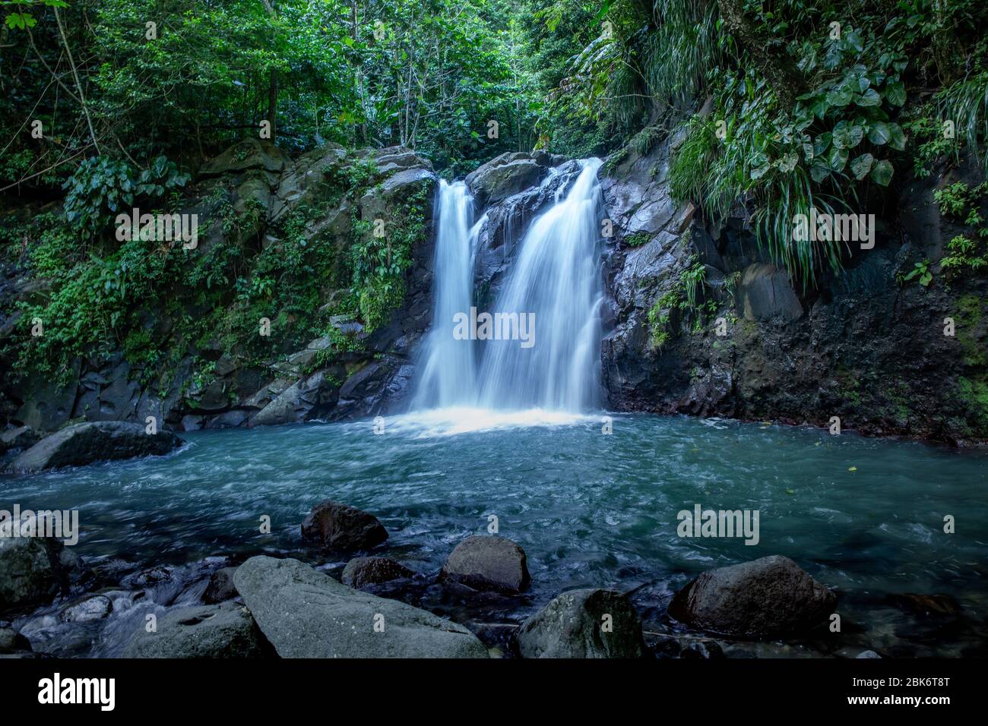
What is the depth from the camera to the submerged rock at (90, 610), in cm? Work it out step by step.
Edge pixels: (61, 613), (112, 606)
True size parallel to the image plane ≈ 33.8 cm
Apparent size = √((112 − 61)² + (613 − 606)²) = 51 px
Focal length ≈ 530 px
Distance from the camera = focal length × true size ÷ apparent size = 530 × 33.8 ÷ 51 = 351.3 cm
